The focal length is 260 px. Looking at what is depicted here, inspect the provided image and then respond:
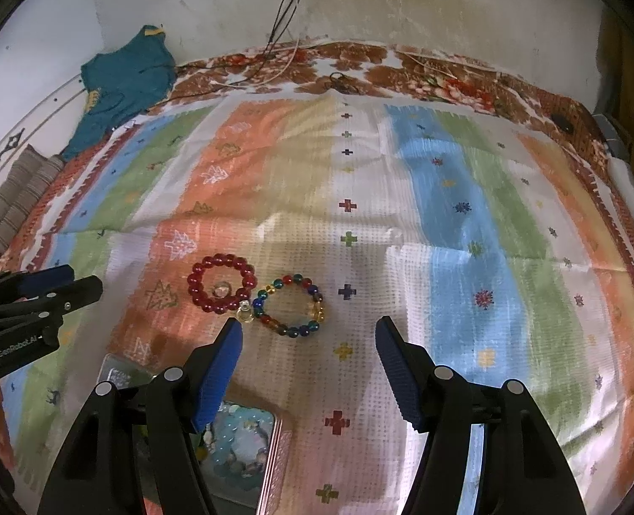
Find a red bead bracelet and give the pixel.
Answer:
[221,285]

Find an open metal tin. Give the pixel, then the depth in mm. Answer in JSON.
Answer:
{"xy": [246, 444], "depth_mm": 157}

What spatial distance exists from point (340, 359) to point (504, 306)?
174 millimetres

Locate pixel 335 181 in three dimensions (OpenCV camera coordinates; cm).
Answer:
(2.3, -9.5, 31.4)

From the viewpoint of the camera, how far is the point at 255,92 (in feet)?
1.72

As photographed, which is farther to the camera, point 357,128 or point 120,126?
point 120,126

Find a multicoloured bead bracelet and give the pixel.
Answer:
[292, 305]

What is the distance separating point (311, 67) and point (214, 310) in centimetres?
68.9

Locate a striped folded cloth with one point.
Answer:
(19, 195)

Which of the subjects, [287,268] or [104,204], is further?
[104,204]

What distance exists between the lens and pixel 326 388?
183 millimetres

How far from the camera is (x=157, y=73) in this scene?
0.58m

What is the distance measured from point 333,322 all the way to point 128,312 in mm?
214

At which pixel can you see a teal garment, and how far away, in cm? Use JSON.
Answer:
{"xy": [124, 86], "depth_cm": 53.6}

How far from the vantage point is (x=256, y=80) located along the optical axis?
56.7 cm

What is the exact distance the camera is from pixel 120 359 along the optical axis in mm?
139

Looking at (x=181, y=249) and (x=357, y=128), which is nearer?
(x=181, y=249)

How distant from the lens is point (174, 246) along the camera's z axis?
0.887ft

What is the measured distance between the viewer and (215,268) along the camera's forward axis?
253mm

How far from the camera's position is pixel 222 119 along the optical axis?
0.44 metres

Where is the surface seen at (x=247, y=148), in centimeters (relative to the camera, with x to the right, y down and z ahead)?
(-10.9, -17.3, 37.6)

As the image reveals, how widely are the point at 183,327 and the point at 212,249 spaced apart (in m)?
0.09
